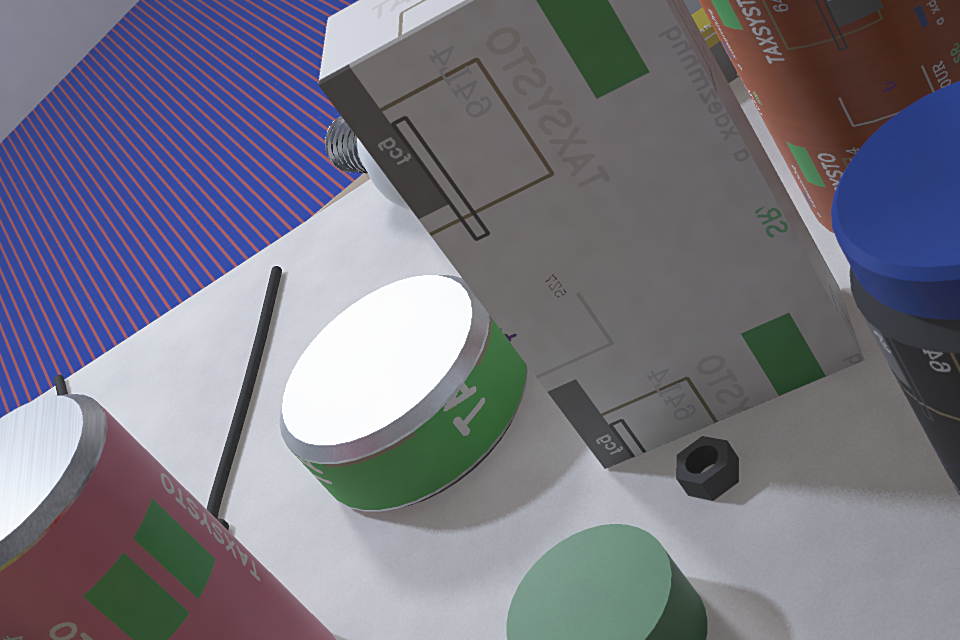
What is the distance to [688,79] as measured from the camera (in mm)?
367

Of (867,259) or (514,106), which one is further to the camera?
(514,106)

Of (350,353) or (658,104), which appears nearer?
(658,104)

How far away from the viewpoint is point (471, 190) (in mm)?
386

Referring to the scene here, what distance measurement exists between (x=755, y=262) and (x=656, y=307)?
0.030m

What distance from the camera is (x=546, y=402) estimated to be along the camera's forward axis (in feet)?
1.610

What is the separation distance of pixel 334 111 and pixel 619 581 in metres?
2.259

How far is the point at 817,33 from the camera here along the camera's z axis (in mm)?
396

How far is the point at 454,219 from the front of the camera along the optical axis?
15.44 inches

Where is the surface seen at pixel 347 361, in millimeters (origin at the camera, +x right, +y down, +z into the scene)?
(-46, 14, 506)

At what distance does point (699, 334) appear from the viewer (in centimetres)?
41.8

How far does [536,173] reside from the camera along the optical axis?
1.258 ft

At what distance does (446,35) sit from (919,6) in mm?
131

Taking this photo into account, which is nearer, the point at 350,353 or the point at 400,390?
the point at 400,390

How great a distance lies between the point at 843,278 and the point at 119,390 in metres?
0.345

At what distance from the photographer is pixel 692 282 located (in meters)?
0.407

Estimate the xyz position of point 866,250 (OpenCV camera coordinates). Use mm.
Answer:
(78, -14, 296)

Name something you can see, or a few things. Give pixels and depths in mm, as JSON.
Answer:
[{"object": "box", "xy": [596, 203], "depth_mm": 390}]
